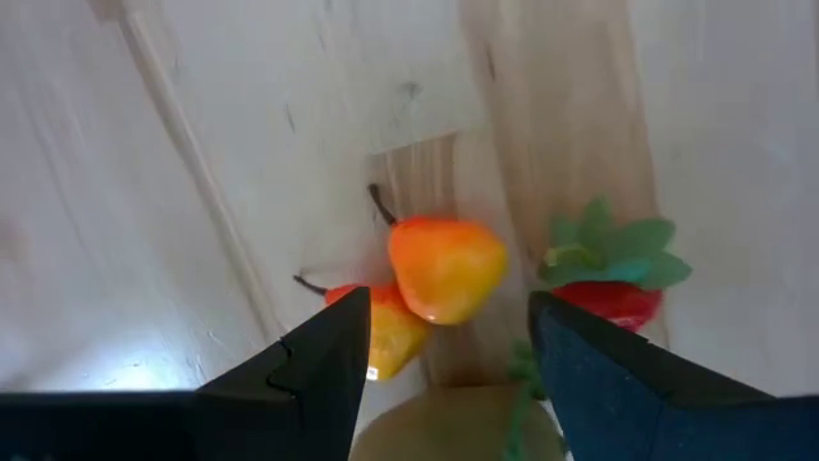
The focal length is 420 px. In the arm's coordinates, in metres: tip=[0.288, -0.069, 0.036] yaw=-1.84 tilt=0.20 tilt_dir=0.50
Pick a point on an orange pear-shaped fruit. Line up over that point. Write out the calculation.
Orange pear-shaped fruit: pixel (448, 251)
Going straight down, the gripper lands at: (452, 302)
Gap right in the picture ≈ -0.002 m
Gap up in the picture ≈ 0.013 m
Picture right, in the arm's axes = (cos(yaw), sin(yaw)) = (cos(-1.84), sin(-1.84)) = (-0.266, -0.964)
Picture up, in the arm's axes = (-sin(yaw), cos(yaw)) = (0.964, -0.266)
Move = gap right × picture right + gap up × picture up = -0.002 × (-0.266, -0.964) + 0.013 × (0.964, -0.266) = (0.013, -0.002) m
New position = tip + move = (0.288, -0.069) + (0.013, -0.002) = (0.301, -0.071) m
Length of the move = √(0.013² + (-0.002)²) = 0.013 m
Lined up to begin with (within 0.02 m)? 0.013 < 0.02, so yes
